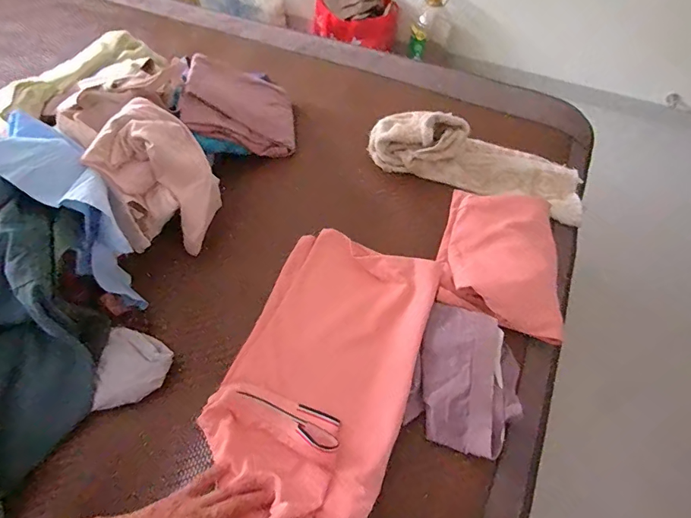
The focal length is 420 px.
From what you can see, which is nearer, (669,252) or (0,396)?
(0,396)

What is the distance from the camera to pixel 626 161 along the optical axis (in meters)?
2.156

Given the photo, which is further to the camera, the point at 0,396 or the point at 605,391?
the point at 605,391

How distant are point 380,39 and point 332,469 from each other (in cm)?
178.2

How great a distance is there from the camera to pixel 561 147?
35.05 inches

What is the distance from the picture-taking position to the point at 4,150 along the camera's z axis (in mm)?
529

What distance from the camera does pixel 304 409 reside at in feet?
1.805

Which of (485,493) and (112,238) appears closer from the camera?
(485,493)

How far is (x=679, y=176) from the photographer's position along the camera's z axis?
2166 millimetres

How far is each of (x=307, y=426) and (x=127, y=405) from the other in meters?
0.244

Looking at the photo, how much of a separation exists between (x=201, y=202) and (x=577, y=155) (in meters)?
0.752

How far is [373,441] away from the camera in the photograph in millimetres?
520

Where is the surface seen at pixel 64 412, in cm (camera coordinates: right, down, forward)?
(-36.2, 19.7, 54.3)

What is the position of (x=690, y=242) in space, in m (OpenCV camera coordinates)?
(1.716, -0.081, 2.101)

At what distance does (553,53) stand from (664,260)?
1253mm

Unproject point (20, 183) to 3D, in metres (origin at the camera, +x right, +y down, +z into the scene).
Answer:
(-0.409, -0.095, 0.532)

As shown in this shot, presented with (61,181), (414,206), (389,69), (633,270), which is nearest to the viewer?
(61,181)

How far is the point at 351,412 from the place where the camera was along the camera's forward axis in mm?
548

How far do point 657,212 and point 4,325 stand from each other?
2.704 m

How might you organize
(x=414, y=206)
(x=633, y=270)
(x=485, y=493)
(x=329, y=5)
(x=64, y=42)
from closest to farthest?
(x=485, y=493)
(x=414, y=206)
(x=64, y=42)
(x=329, y=5)
(x=633, y=270)

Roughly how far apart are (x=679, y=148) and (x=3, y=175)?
2.700 m

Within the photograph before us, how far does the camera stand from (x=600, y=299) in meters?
2.354

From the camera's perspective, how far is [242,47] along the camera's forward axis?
1.051m
